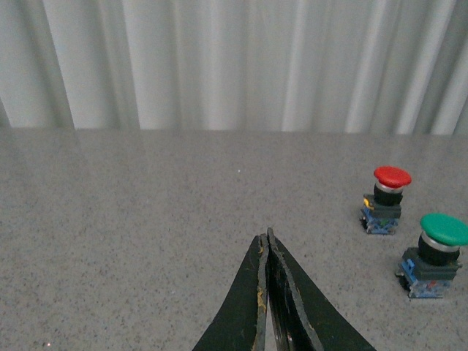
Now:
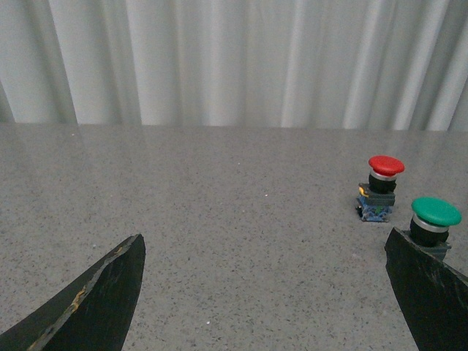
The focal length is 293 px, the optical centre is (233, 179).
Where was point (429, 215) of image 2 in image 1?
[439, 234]
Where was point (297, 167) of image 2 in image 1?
[299, 175]
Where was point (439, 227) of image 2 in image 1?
[449, 246]
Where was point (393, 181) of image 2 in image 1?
[399, 193]
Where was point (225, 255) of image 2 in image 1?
[225, 272]
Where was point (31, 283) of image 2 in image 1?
[21, 304]
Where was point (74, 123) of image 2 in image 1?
[71, 128]
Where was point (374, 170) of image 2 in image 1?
[380, 182]
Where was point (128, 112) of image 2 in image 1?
[126, 116]
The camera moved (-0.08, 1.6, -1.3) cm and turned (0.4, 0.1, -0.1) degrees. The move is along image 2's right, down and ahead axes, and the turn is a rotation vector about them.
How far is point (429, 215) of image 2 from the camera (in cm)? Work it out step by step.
Match in image 1: (439, 234)
Lens distortion: small
With the camera's turn undone = (439, 234) rotated by (-0.4, -0.1, 0.1) degrees = (438, 236)
Disparity in y = 236 − 215 = 21 px
Pixels from centre = 236 − 179 = 57 px
Depth = (focal length × move down − pixels from centre × move ahead) ÷ disparity = (293 × 1.6 − 57 × (-1.3)) ÷ 21 = (468.8 − (-74.1)) ÷ 21 = 542.9 ÷ 21 = 25.9 cm
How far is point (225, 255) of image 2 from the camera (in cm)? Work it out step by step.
Match in image 1: (225, 272)
Lens distortion: small
With the camera's turn undone = (225, 272) rotated by (-0.4, -0.1, 0.1) degrees = (224, 274)
Disparity in y = 274 − 255 = 19 px
Pixels from centre = 274 − 179 = 95 px
Depth = (focal length × move down − pixels from centre × move ahead) ÷ disparity = (293 × 1.6 − 95 × (-1.3)) ÷ 19 = (468.8 − (-123.5)) ÷ 19 = 592.3 ÷ 19 = 31.2 cm
